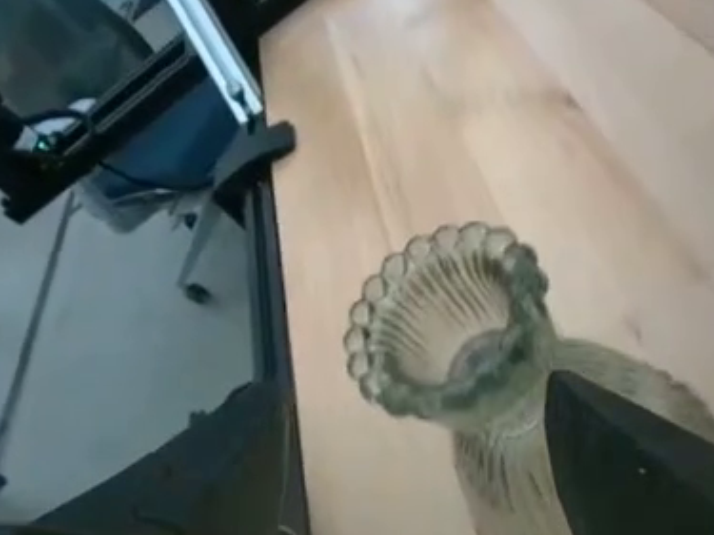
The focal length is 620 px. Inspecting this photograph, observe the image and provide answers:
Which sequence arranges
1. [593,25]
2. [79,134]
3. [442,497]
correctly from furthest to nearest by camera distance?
[79,134], [593,25], [442,497]

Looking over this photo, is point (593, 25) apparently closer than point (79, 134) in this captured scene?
Yes

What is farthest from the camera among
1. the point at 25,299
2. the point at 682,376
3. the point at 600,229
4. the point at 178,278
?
the point at 25,299

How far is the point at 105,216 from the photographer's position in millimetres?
1778

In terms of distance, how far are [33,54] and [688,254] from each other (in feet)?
6.49

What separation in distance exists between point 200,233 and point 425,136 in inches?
75.76

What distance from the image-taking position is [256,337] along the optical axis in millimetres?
285

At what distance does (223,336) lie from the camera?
5.787 ft

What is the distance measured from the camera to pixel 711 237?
0.607ft

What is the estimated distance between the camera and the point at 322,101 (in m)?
0.38

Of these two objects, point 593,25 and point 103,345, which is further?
point 103,345

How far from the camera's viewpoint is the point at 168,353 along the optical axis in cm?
187.3

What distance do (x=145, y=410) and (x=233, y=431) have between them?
1.84 m

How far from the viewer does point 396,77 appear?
34.3 cm

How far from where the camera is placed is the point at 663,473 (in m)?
0.07

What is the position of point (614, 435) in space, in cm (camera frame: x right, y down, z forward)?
(3.4, 2.2, 8.0)

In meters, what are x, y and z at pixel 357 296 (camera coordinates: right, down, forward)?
(0.000, 0.012, 0.260)

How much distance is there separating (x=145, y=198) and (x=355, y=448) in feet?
5.46

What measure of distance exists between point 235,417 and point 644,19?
250 mm

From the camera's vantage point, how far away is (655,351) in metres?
0.17

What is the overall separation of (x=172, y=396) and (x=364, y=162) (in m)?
1.57

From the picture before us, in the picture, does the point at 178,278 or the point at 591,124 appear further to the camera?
the point at 178,278

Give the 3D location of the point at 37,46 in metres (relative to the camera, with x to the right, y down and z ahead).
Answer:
(-0.919, -0.633, 1.794)
